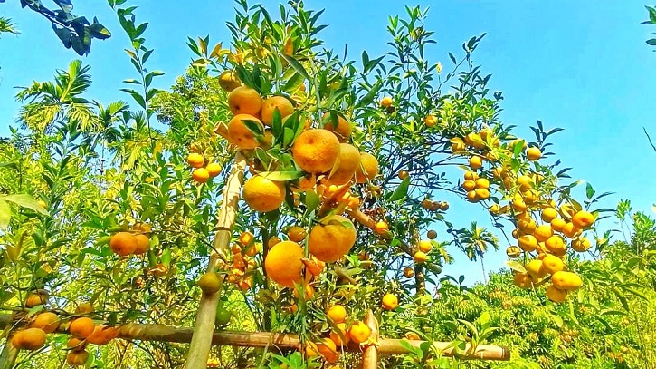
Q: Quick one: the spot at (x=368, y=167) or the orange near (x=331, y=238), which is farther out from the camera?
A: spot at (x=368, y=167)
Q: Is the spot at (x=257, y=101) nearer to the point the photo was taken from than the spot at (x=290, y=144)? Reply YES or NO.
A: NO
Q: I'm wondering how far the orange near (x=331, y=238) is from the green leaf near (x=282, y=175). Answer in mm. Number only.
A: 107
